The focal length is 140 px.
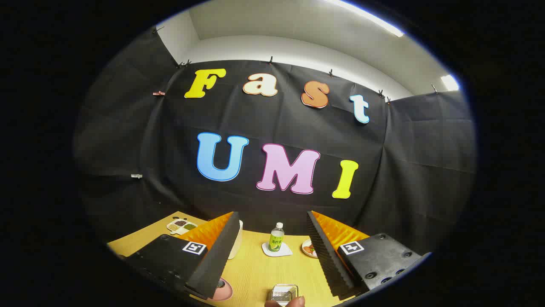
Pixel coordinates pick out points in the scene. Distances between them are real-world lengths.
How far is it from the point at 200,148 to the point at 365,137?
1.127m

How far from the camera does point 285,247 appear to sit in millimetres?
587

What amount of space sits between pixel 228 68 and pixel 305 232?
1483 millimetres

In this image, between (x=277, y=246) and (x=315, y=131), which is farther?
(x=315, y=131)

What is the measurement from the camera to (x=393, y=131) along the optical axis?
838 mm

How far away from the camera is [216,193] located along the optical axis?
799mm

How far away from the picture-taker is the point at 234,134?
80.3 cm

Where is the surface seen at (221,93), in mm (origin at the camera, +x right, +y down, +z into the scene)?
(-371, -513, 797)

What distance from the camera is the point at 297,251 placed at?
55.9 centimetres

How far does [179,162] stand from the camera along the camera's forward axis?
78.3 centimetres

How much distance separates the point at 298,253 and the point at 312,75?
4.250ft

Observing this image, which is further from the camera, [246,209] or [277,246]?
[246,209]

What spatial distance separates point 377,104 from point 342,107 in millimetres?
409

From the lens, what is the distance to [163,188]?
0.773 m

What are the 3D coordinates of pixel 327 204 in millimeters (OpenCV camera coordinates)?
(339, 342, 844)

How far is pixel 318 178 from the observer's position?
0.836 metres
